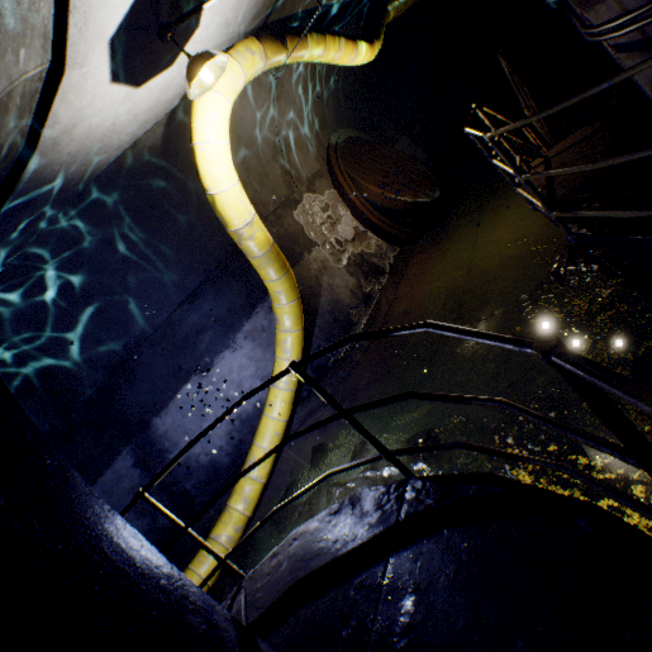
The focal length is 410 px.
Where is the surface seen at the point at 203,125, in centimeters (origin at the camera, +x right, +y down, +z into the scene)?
(-129, -210, 404)

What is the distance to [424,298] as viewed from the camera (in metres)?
7.53

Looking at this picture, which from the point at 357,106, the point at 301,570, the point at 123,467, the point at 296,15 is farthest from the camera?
the point at 357,106

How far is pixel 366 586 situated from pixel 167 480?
4.72 m

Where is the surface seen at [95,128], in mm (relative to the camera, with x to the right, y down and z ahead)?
(-2069, -1775, 3385)

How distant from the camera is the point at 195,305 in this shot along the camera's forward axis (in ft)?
20.2

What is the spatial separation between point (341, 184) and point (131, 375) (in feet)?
17.8

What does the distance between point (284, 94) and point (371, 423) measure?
5.62 m

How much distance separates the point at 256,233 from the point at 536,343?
13.6 feet

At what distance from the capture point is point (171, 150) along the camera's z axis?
4916 millimetres

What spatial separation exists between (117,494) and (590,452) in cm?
610

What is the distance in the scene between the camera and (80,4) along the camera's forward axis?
7.32ft

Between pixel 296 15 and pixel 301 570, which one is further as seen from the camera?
pixel 296 15

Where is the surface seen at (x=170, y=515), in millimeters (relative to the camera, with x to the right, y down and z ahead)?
(-1367, 1647, 3539)

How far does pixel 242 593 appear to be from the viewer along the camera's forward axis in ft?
11.8

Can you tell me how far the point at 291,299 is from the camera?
5.70 m

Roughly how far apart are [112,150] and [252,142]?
9.10ft

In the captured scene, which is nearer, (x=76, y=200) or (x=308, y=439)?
(x=76, y=200)

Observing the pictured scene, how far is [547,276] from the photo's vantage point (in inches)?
200

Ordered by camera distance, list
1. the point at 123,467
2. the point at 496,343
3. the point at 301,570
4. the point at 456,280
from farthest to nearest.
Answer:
the point at 456,280 → the point at 123,467 → the point at 301,570 → the point at 496,343

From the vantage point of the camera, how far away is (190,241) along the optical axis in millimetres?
5824

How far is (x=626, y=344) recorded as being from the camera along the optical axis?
3925mm

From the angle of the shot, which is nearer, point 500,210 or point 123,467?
point 123,467
